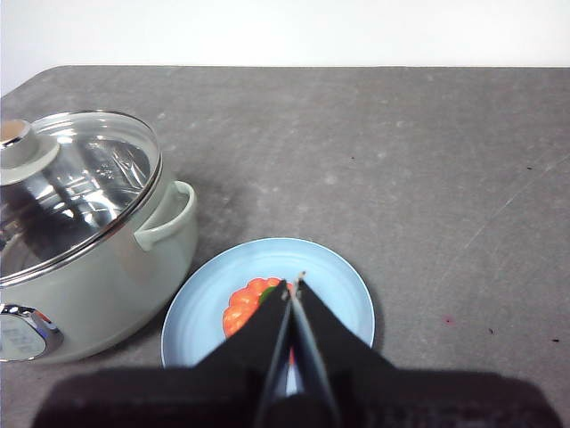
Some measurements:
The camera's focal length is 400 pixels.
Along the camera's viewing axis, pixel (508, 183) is 19 in out.
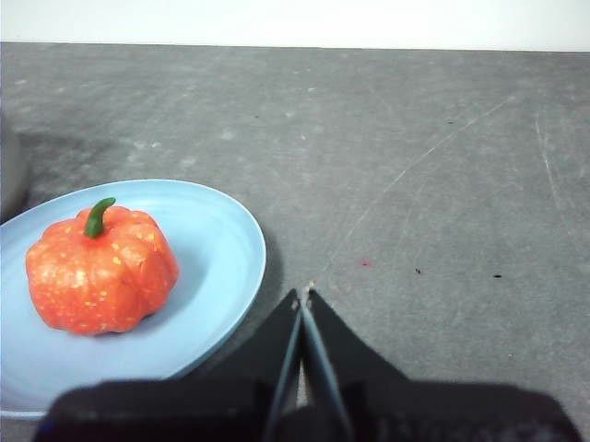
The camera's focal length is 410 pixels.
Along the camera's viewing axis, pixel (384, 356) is 9 in out.
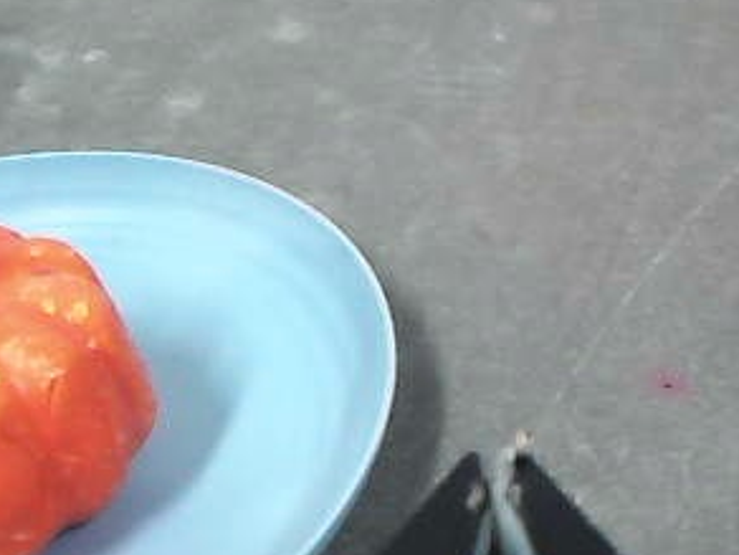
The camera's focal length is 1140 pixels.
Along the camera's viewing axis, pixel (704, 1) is 18 in out.
